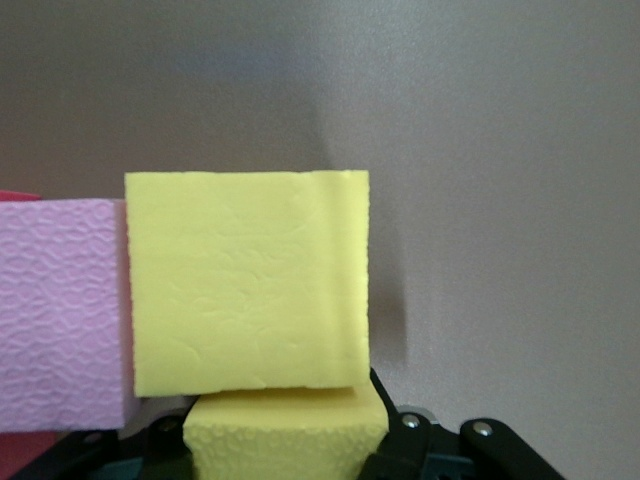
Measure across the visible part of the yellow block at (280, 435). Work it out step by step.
True size ≈ 5.2 cm
Endpoints: (186, 442), (387, 429)
Size in pixels = sqrt((387 - 186)^2 + (442 - 429)^2) = 201 px
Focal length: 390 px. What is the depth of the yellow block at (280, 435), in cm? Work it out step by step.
Depth = focal length * true size / size in pixels = 390 * 5.2 / 201 = 10.1 cm
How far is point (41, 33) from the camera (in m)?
0.157
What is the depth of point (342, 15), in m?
0.163
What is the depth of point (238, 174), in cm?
10.1
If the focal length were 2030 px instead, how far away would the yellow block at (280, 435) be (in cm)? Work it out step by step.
Depth = focal length * true size / size in pixels = 2030 * 5.2 / 201 = 52.5 cm
